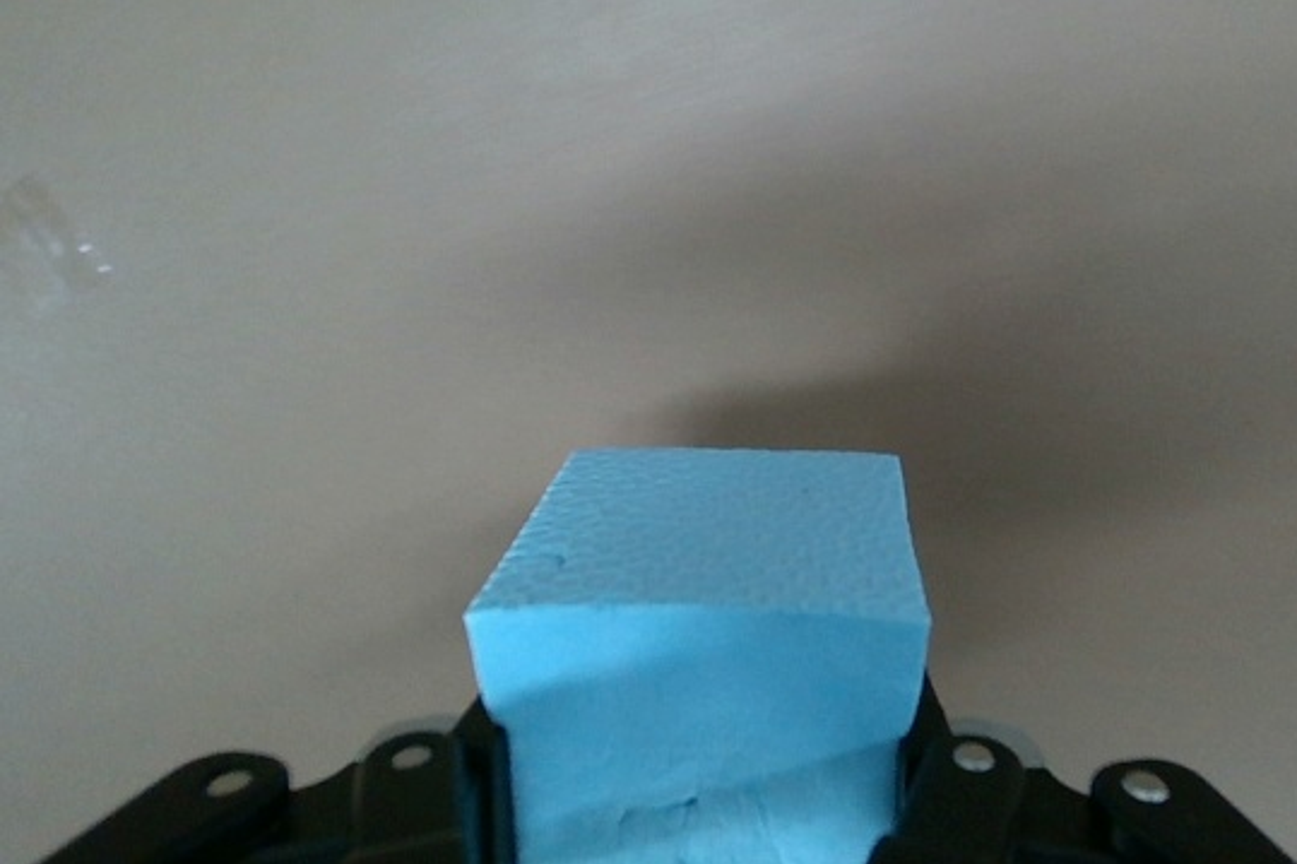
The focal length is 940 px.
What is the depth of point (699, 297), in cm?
22.8
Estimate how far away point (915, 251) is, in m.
0.224
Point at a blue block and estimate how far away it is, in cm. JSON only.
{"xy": [699, 631], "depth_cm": 12.3}
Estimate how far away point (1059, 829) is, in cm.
10.7
